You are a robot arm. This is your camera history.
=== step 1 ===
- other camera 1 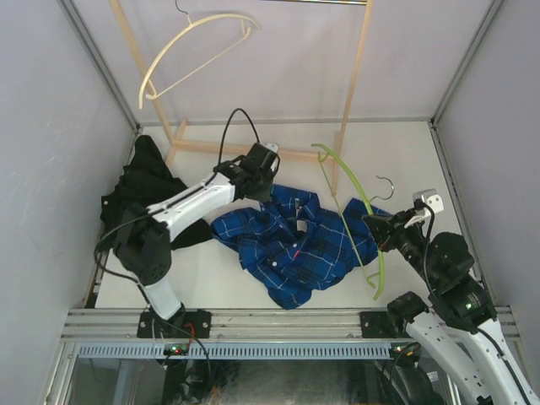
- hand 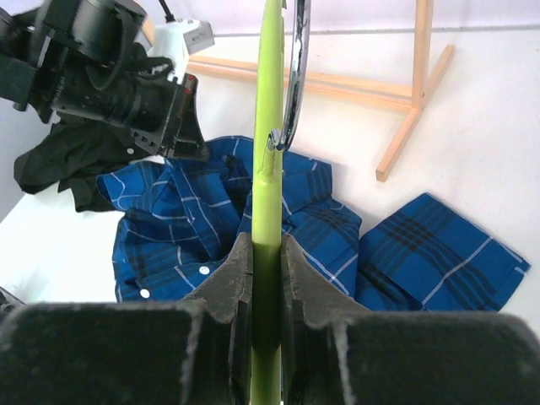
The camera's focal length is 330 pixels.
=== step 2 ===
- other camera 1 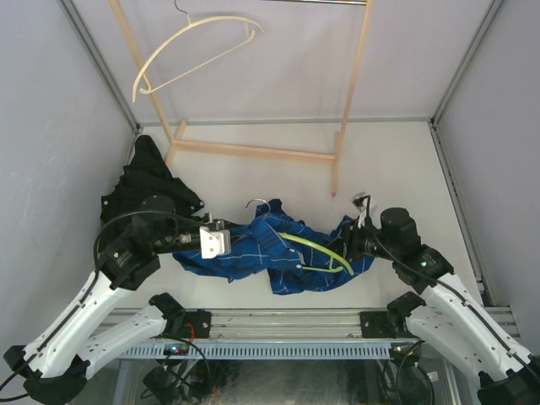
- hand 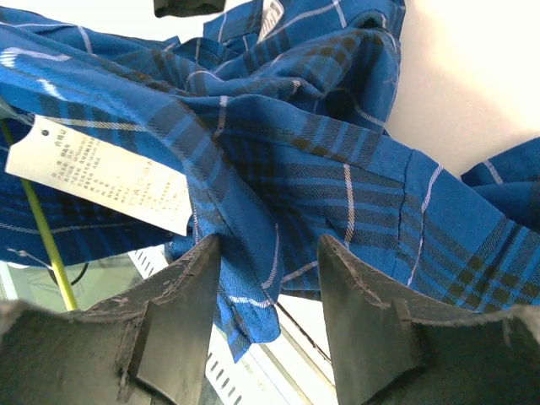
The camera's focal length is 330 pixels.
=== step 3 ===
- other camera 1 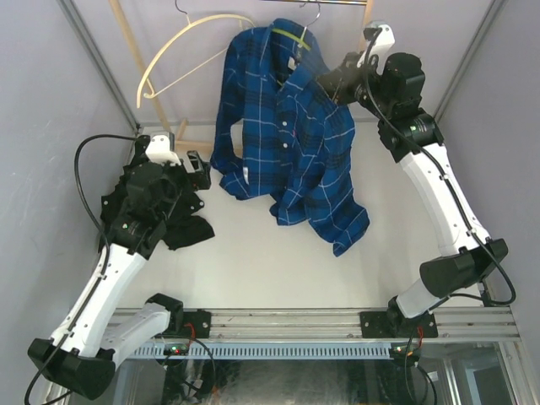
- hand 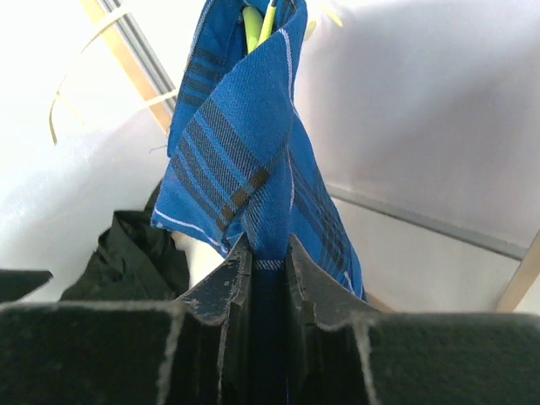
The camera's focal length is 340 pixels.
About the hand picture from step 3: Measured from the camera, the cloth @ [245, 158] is 12.7 cm away.
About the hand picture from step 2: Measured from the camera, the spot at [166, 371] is 7.1 cm away.
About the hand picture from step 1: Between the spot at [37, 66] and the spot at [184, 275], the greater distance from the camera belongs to the spot at [184, 275].
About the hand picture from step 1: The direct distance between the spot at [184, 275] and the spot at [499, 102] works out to 49.4 cm.
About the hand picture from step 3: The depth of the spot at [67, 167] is 74.2 cm.
